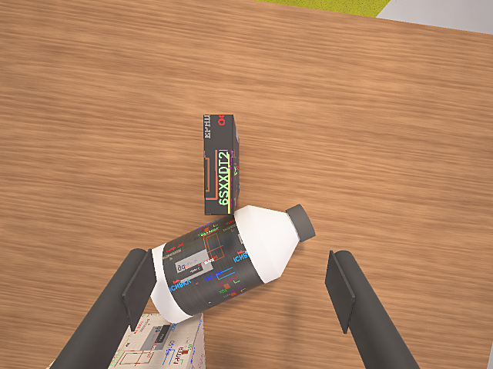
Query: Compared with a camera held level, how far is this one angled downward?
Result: 86 degrees
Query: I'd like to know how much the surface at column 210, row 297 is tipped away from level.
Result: 28 degrees
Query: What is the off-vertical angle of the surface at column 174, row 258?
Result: 46 degrees
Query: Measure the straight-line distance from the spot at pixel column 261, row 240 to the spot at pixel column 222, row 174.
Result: 7.7cm
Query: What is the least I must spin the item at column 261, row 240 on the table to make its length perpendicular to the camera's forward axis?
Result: 25 degrees
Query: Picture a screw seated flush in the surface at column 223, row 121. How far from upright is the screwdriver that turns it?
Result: 0 degrees
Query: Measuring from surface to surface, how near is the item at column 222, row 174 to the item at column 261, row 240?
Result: 1.1cm
